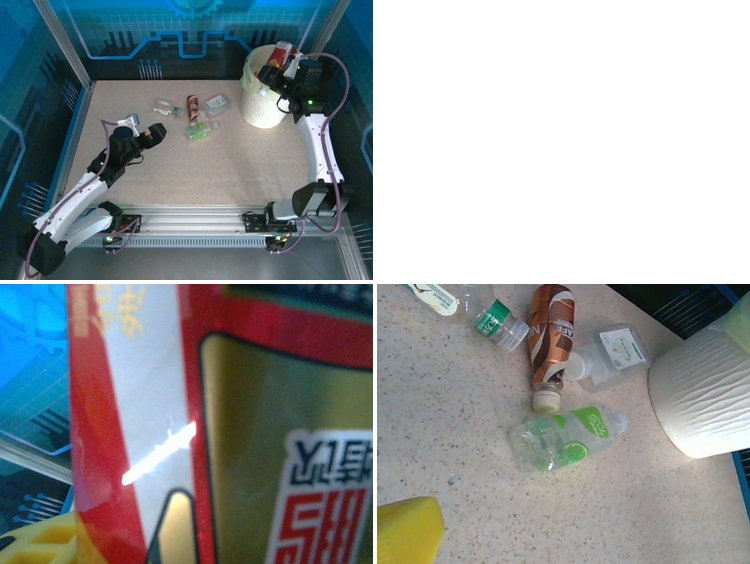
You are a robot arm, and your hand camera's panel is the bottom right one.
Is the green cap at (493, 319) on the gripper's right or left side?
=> left
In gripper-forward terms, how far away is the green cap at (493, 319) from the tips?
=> 0.272 meters
